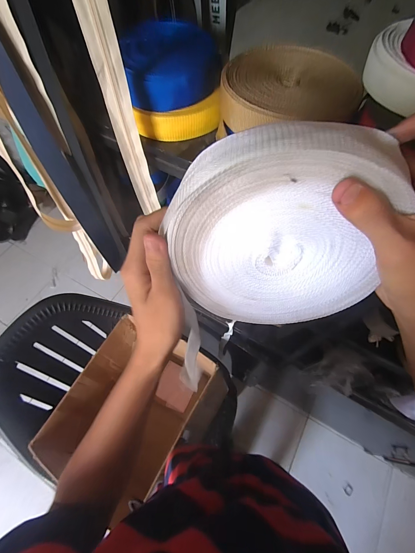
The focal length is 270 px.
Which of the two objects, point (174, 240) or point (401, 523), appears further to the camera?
point (401, 523)

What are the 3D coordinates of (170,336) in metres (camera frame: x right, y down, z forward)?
(-0.033, 0.053, 0.237)

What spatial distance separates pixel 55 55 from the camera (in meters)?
0.345

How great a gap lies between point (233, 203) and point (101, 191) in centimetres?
40.6

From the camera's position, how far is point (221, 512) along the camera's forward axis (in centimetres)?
29.9

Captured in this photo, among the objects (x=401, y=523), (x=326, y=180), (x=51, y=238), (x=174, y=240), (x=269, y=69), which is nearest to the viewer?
(x=326, y=180)

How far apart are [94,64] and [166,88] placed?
0.087 m

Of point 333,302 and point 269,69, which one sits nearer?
point 333,302

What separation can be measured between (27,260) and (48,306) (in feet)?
3.541

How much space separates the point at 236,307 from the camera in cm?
24.9

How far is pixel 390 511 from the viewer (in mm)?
1111

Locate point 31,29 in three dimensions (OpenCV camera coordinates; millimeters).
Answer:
(-193, -271, 296)

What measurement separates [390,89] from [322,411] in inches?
55.15

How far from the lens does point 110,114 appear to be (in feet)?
1.078

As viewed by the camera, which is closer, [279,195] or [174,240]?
[279,195]

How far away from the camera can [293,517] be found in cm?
32.5

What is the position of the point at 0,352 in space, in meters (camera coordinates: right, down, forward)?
(-0.580, 0.213, 0.758)

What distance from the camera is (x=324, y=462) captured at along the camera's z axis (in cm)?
126.0

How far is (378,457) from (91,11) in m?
1.641

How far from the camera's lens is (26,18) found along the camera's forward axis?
28.8 centimetres

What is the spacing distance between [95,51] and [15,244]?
1.832m

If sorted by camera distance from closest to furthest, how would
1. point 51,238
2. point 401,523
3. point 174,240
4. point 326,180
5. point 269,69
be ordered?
point 326,180, point 174,240, point 269,69, point 401,523, point 51,238

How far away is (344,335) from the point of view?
0.548 metres
